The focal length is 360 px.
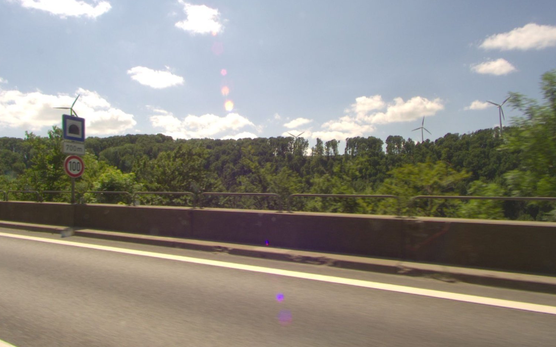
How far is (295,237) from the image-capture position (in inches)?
302

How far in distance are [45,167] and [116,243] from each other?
60.0ft

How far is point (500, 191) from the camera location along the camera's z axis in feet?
42.2

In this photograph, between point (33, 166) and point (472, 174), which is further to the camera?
point (33, 166)

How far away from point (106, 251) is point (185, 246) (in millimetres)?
1766

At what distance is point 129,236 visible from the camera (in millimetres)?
9170

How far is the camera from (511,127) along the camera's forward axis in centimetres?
1288

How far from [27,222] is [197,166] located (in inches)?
291

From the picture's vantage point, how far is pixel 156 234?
31.1 ft

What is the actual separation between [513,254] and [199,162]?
45.2 ft

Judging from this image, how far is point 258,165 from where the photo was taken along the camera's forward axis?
1801 cm

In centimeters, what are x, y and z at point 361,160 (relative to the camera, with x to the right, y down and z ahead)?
(356, -54, 1590)

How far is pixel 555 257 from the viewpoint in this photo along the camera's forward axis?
5.75 metres

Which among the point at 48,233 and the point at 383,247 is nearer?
the point at 383,247

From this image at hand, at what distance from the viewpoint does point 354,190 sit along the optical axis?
1531 cm

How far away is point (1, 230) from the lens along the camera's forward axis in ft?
36.6

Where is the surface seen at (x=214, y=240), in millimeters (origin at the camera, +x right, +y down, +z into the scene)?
(-1543, 1555, 8618)

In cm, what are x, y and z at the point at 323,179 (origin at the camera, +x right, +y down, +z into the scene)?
(200, 28, 1629)

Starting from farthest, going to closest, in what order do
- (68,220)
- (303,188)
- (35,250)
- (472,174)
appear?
(303,188) → (472,174) → (68,220) → (35,250)

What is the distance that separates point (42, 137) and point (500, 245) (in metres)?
26.9

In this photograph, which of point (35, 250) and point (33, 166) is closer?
point (35, 250)

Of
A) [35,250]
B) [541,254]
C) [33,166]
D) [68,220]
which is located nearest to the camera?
[541,254]

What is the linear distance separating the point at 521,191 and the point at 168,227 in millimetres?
11742
